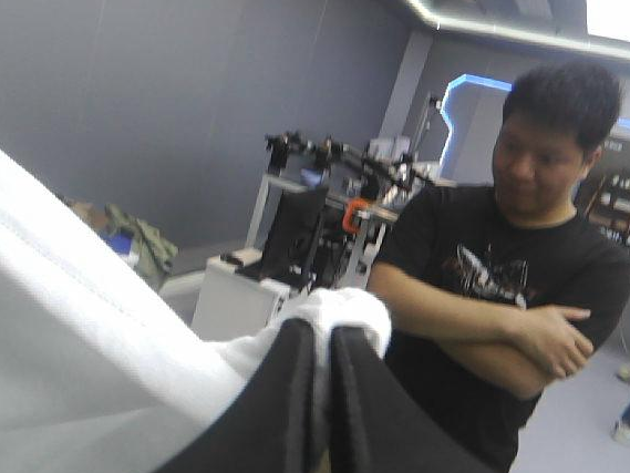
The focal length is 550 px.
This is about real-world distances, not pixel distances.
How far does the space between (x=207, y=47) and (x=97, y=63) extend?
0.734m

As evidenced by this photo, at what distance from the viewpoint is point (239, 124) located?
12.131ft

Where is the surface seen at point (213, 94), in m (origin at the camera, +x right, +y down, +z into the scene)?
(-0.632, -0.881, 3.367)

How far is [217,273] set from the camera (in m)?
2.596

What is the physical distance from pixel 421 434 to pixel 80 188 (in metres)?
3.065

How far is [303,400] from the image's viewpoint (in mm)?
88

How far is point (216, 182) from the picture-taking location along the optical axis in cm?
373.3

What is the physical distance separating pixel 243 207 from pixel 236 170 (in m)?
0.359

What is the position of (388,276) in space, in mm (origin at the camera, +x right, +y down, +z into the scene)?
(127, 69, 955)

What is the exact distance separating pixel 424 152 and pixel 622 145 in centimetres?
169.0

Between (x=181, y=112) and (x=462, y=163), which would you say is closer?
(x=181, y=112)

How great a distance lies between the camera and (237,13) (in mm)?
3263

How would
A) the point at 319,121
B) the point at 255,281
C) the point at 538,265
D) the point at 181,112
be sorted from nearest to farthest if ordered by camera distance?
the point at 538,265, the point at 255,281, the point at 181,112, the point at 319,121

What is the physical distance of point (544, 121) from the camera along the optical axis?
79.2 centimetres

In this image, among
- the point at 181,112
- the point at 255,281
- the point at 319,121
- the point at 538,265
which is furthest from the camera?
the point at 319,121

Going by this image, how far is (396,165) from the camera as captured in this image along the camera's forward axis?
3.288 m

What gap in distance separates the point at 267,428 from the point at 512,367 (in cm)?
83.2

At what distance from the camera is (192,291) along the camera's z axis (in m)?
3.590

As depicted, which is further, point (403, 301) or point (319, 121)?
point (319, 121)

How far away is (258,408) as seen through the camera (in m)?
0.083

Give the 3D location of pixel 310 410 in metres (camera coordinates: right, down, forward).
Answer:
(-0.001, 0.031, 0.101)

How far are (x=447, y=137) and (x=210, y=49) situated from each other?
8.897ft

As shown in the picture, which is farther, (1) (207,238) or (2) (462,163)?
(2) (462,163)
